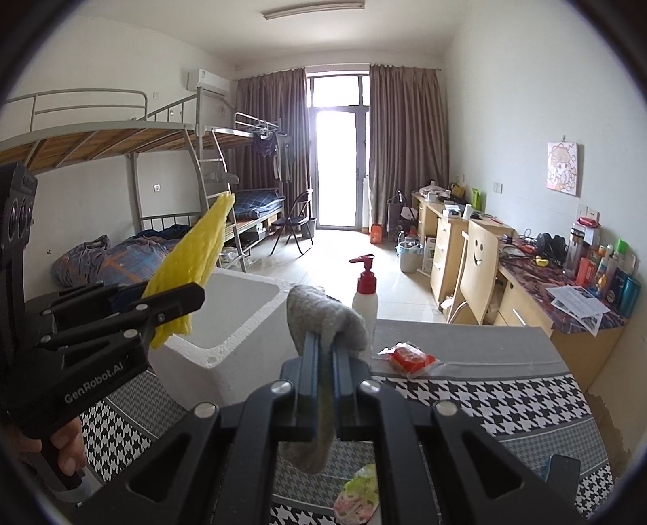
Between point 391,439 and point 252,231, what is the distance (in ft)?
10.738

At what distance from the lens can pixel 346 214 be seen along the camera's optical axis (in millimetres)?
3884

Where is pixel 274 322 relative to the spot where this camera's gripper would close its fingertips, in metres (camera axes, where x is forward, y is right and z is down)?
(0.150, -0.058, 0.018)

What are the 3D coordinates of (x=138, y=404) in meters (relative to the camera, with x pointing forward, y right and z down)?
(0.282, -0.307, 0.215)

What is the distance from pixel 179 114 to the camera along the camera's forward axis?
218.3 centimetres

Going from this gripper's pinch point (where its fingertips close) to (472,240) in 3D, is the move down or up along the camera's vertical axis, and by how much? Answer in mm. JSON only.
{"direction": "up", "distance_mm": 211}

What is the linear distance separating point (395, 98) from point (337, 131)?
1056mm

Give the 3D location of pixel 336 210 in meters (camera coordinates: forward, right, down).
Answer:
(3.887, 0.194, -1.039)

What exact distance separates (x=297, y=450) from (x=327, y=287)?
2.145m

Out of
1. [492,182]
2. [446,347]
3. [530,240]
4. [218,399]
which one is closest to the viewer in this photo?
[218,399]

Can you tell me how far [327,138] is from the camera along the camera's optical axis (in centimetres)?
343.9

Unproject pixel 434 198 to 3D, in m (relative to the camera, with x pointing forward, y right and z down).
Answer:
(2.438, 1.209, -0.834)

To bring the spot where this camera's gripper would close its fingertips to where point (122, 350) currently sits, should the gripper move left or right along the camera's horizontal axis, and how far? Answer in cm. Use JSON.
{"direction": "left", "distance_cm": 8.3}

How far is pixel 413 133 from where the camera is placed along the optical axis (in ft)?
9.906

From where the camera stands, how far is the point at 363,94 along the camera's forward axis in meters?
3.030

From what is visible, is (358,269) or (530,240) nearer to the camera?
(530,240)

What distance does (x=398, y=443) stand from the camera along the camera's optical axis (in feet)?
0.163

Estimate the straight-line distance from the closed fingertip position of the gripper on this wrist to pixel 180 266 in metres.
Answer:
0.104

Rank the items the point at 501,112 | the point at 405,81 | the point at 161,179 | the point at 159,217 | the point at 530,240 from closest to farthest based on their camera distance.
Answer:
the point at 530,240, the point at 501,112, the point at 159,217, the point at 161,179, the point at 405,81

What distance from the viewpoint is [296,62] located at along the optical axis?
2799mm

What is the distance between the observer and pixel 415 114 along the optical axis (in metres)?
2.887

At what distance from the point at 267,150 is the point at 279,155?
544 mm

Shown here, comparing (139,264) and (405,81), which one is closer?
(139,264)

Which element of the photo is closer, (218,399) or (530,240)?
(218,399)

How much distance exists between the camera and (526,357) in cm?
36.1

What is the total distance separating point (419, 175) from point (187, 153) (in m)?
3.269

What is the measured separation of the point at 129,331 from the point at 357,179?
12.757 ft
